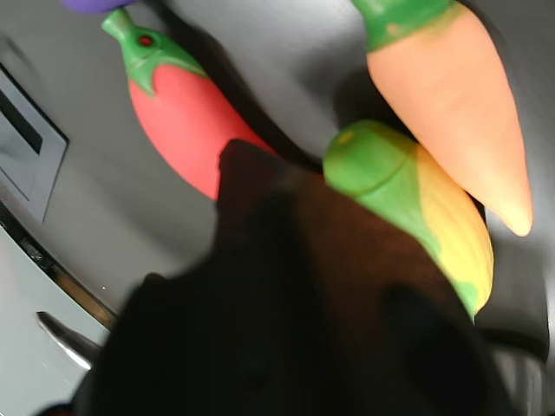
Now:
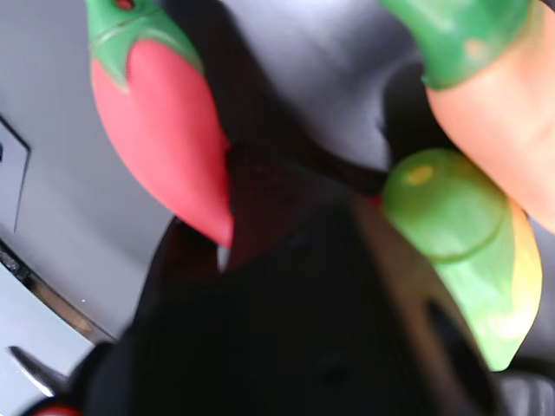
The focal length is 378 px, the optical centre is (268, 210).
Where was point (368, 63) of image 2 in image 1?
[322, 73]
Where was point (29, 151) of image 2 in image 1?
[67, 143]
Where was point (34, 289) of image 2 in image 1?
[56, 279]
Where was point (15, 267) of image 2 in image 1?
[39, 258]
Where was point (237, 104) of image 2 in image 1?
[233, 106]
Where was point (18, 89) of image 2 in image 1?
[61, 93]
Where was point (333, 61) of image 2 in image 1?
[298, 73]
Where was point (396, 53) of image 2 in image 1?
[341, 64]
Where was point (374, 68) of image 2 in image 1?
[326, 76]
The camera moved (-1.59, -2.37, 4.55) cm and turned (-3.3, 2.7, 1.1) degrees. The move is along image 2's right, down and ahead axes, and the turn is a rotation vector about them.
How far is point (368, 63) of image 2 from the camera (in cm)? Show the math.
Same point in image 1: (322, 73)
Lens distortion: too large to triangulate
Estimated depth ≈ 10.5 cm
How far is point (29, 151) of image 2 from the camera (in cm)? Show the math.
Same point in image 1: (67, 143)
Lens distortion: too large to triangulate
Estimated depth ≈ 20.1 cm
